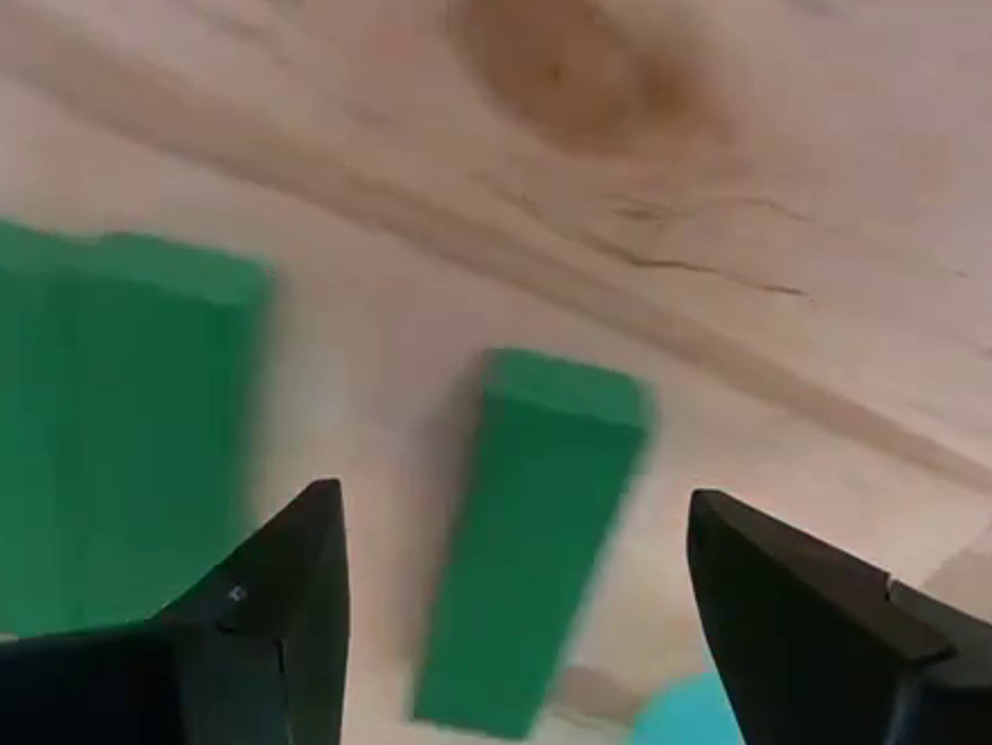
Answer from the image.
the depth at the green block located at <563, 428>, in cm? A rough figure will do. 11
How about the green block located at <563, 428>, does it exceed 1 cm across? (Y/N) Y
